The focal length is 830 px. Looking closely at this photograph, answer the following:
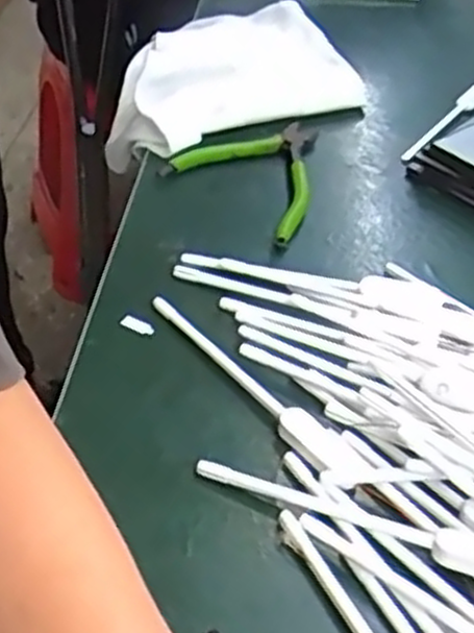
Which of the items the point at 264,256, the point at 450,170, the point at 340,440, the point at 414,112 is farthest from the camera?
the point at 414,112

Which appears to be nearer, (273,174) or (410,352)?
(410,352)

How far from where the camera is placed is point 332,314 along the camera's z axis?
1.410ft

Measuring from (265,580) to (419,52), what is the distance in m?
0.535

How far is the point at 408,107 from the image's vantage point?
0.652 m

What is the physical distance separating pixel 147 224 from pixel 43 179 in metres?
1.079

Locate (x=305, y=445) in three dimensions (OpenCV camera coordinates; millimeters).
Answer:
(30, 57, 373)

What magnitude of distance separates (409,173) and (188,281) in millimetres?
188

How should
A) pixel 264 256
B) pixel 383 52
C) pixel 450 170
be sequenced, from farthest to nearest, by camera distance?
pixel 383 52 → pixel 450 170 → pixel 264 256

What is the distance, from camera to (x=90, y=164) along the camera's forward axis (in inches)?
39.87

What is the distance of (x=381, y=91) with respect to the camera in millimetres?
681

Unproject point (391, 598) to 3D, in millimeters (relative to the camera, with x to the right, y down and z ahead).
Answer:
(58, 106, 325)

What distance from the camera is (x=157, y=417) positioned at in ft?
1.275

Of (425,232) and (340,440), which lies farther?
(425,232)

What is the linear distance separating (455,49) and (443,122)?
126 millimetres

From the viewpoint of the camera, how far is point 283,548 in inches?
13.47

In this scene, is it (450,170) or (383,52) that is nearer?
(450,170)

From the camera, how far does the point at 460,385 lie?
0.392 m

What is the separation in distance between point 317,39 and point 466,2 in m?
0.204

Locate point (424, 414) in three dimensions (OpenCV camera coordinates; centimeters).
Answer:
(8.0, 4.2, 36.3)

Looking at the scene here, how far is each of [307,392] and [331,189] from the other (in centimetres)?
19.2

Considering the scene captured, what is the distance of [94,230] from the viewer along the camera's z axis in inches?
42.27

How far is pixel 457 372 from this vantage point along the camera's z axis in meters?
0.398
